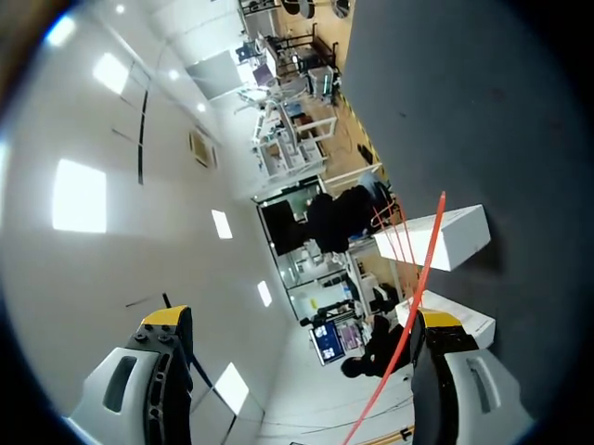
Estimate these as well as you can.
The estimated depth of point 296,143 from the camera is 3.03 metres.
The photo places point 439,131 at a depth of 0.24 metres.
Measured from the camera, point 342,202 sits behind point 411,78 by 1.32 metres.
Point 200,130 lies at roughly 3.74 metres from the camera.
